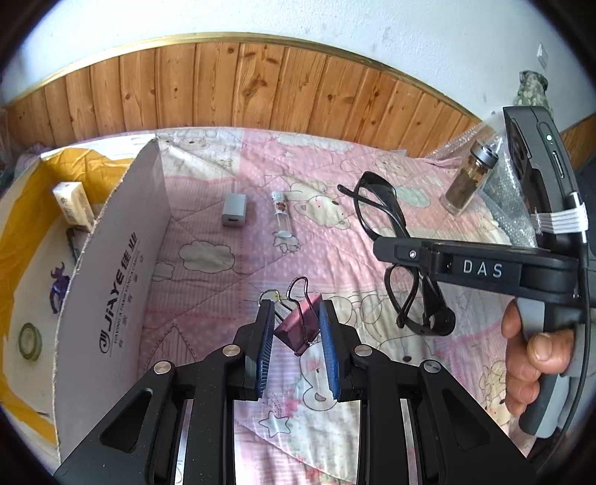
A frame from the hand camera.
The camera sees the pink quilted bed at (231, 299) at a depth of 230mm.
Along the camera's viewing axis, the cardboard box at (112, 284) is 129mm out.
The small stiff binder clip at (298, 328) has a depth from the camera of 124mm.
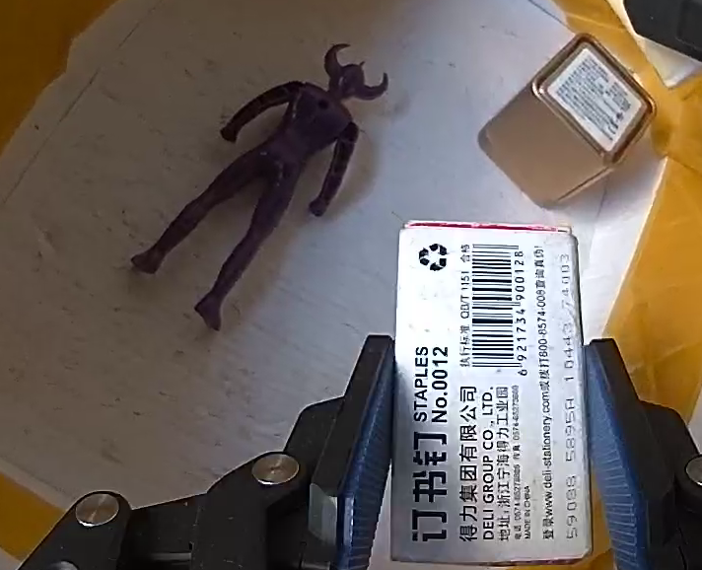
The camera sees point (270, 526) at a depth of 79mm.
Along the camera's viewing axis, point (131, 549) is 76mm out.
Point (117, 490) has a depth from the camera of 187mm.
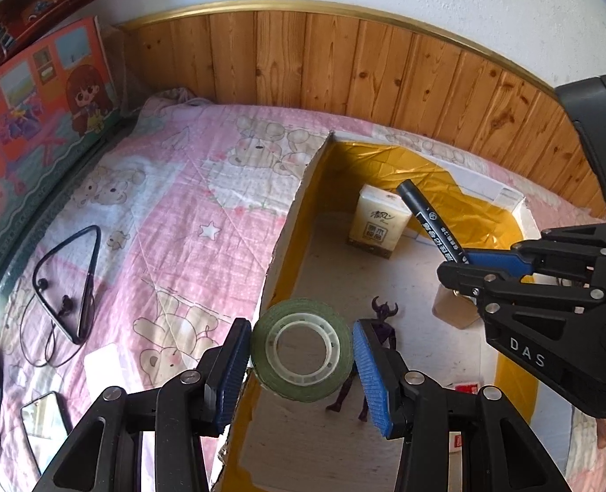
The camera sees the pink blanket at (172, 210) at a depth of 322mm.
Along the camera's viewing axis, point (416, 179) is 253mm out.
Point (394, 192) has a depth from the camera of 272mm.
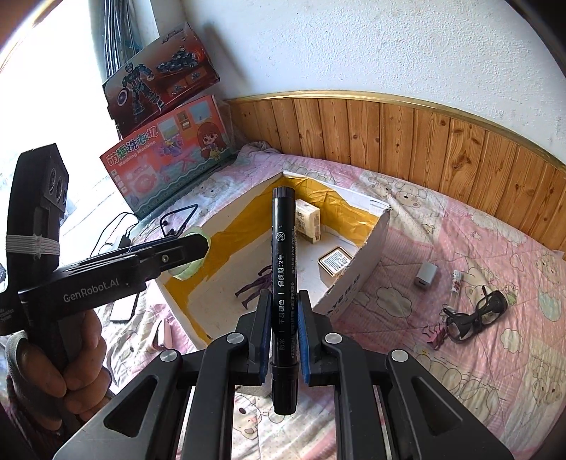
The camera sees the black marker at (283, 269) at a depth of 114mm.
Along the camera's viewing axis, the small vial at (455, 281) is 283mm out.
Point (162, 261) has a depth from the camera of 126mm.
